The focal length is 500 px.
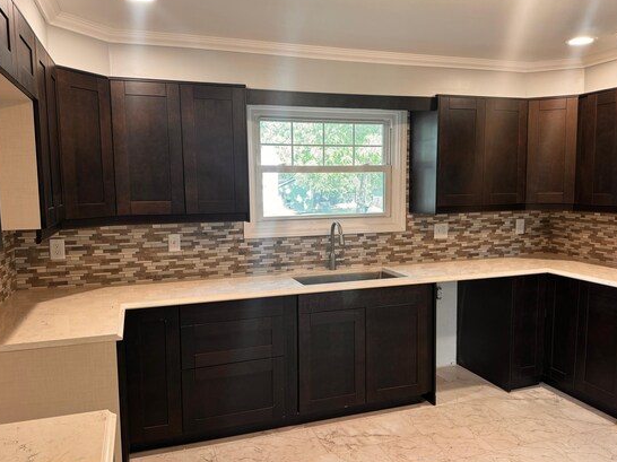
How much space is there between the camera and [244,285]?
303 cm

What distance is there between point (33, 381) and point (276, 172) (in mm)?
1996

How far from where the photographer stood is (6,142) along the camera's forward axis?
82.1 inches

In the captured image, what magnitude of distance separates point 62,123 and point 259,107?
126 cm

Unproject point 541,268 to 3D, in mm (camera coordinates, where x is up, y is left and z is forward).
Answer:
(-260, -1625, 3490)

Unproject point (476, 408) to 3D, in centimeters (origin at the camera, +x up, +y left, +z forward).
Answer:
(-116, -110, 328)

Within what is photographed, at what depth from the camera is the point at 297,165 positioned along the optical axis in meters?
3.54

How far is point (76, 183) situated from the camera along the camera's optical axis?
8.72ft

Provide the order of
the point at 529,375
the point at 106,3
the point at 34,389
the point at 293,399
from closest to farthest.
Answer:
the point at 34,389 < the point at 106,3 < the point at 293,399 < the point at 529,375

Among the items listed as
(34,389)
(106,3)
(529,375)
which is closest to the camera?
(34,389)

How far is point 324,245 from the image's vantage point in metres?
3.60

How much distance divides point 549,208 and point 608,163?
50cm

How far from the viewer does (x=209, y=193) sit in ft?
9.79

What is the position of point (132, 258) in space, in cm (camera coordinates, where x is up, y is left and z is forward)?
(-17, 110, 315)

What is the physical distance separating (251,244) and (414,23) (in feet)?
5.55

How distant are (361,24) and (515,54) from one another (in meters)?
1.34

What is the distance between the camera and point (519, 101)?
368 centimetres

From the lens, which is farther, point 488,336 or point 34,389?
point 488,336

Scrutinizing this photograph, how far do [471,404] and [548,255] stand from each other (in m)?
1.49

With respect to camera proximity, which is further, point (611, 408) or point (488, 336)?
point (488, 336)

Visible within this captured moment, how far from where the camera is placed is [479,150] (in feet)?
11.8

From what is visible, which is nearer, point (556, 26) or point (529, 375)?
point (556, 26)

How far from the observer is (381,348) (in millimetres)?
3157
